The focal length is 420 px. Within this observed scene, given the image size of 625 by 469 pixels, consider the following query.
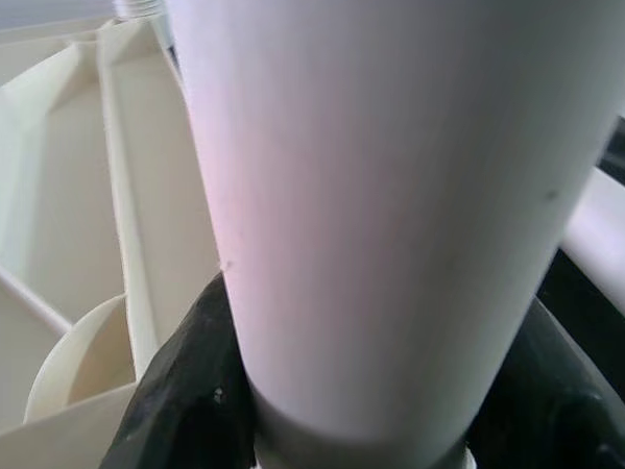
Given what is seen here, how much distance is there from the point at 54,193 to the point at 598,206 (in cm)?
29.2

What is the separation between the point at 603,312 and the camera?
0.19m

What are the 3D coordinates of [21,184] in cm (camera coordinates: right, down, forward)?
(-16.8, -2.9, 24.3)

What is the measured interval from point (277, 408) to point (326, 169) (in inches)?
1.37

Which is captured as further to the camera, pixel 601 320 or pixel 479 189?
pixel 601 320

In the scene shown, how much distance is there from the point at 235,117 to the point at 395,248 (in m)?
0.03

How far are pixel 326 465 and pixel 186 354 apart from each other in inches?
1.00

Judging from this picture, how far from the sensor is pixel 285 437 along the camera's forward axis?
62mm

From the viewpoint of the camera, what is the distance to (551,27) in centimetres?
4.0

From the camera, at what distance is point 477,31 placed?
4.0cm

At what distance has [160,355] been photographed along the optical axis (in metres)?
0.06

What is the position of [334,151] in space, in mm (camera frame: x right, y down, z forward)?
(2, -10, 48)

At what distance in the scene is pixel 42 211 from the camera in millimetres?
223

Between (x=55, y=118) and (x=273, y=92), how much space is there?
33.1 cm

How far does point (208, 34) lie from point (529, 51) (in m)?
0.03

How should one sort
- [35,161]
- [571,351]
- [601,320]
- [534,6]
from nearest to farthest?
[534,6] → [571,351] → [601,320] → [35,161]

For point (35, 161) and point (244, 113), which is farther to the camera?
point (35, 161)

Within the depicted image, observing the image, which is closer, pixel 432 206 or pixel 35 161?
pixel 432 206

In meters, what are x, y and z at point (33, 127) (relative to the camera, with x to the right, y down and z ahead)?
(-0.199, -0.077, 0.299)

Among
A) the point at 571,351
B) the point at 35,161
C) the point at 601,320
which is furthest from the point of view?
the point at 35,161

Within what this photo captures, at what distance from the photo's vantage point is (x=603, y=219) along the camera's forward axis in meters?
0.21

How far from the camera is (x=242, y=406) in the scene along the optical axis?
6.1 centimetres

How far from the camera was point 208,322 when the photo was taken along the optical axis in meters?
0.06
